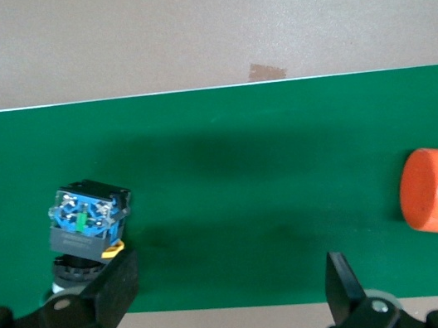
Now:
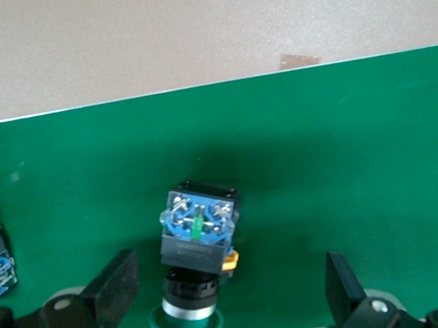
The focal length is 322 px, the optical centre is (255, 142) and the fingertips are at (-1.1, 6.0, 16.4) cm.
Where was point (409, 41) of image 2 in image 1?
[365, 60]
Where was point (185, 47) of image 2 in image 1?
[164, 51]
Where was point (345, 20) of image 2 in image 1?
[309, 37]
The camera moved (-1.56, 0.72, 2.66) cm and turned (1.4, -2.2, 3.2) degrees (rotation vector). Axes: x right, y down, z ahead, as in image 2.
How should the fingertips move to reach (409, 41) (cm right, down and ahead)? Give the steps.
Match in image 1: (365, 60)
Lens distortion: small
With the camera's turn undone = (365, 60) rotated by (-1.4, 2.2, -3.2) degrees = (374, 61)
Disparity in x = 374 - 409 = -35 px
Pixels from centre = 374 - 255 = 119 px
Depth = (focal length × move right - pixels from centre × move ahead) / disparity = (322 × (-1.56) - 119 × 2.66) / (-35) = (-502.32 - 316.54) / (-35) = -818.86 / (-35) = 23.4 cm
Right of the camera = (x - centre x) × depth / focal length = (409 - 255) × 23.4 / 322 = 11.2 cm
Down from the camera = (y - centre y) × depth / focal length = (41 - 142) × 23.4 / 322 = -7.3 cm
Offset = (right, down, depth) - fingertips = (11.2, -7.3, 23.4) - (-1.1, 6.0, 16.4) = (12.3, -13.3, 7.0) cm
Between the fingers? no
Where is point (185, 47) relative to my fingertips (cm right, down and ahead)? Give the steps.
Match in image 1: (164, 51)
Lens distortion: small
With the camera's turn undone = (164, 51) rotated by (-1.4, 2.2, -3.2) degrees = (173, 65)
Disparity in y = 65 - 47 = 18 px
Pixels from centre = 65 - 142 = -77 px
Depth = (focal length × move down - pixels from centre × move ahead) / disparity = (322 × 0.72 - (-77) × 2.66) / 18 = (231.84 - (-204.82)) / 18 = 436.66 / 18 = 24.3 cm
Right of the camera = (x - centre x) × depth / focal length = (185 - 255) × 24.3 / 322 = -5.3 cm
Down from the camera = (y - centre y) × depth / focal length = (47 - 142) × 24.3 / 322 = -7.2 cm
Offset = (right, down, depth) - fingertips = (-5.3, -7.2, 24.3) - (-1.1, 6.0, 16.4) = (-4.2, -13.2, 7.9) cm
Between the fingers? no
